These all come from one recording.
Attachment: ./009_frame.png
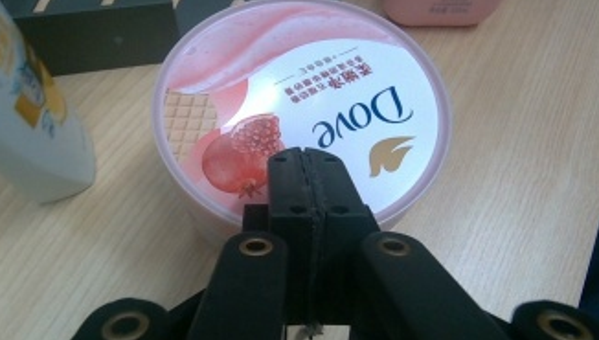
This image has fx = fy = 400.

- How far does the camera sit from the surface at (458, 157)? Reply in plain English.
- 209 millimetres from the camera.
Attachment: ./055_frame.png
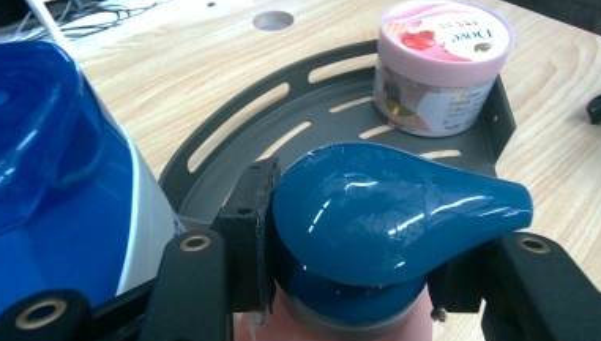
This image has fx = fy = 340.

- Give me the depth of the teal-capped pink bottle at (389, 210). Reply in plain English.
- Its depth is about 74 millimetres.
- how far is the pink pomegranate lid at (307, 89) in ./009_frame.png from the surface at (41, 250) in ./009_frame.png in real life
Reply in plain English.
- About 138 millimetres apart.
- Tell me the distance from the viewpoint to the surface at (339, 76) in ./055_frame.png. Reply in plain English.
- Maybe 321 millimetres.
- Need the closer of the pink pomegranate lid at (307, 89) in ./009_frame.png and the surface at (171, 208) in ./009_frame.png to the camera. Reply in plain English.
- The pink pomegranate lid at (307, 89) in ./009_frame.png is closer.
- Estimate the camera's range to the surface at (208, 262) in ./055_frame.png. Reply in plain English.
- 66 millimetres or so.
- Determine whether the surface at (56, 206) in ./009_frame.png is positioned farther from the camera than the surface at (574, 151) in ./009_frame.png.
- no
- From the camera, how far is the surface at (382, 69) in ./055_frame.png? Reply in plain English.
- About 264 millimetres.
